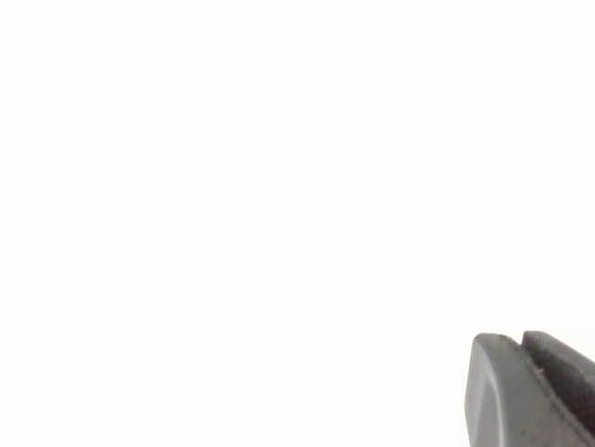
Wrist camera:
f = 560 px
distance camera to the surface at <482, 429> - 10.7 cm
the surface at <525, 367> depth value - 9.6 cm
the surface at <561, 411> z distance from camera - 8.3 cm
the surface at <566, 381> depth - 9.5 cm
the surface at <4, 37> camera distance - 44.0 cm
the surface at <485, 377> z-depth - 10.4 cm
